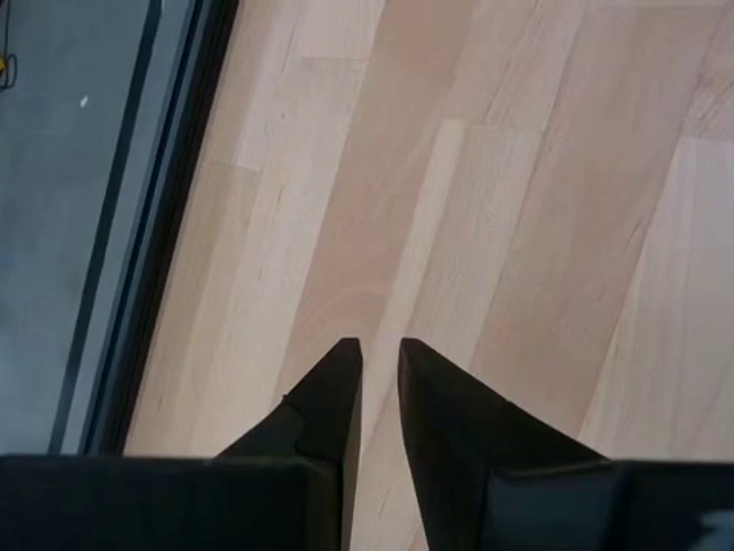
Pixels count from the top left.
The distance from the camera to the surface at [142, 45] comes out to five feet.
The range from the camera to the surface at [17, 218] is six feet.
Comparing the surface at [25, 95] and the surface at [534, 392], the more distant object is the surface at [25, 95].
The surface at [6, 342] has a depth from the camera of six feet.
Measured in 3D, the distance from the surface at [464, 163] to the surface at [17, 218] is seven feet.
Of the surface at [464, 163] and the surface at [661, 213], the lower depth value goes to the surface at [661, 213].
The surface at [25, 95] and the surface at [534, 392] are eight feet apart.
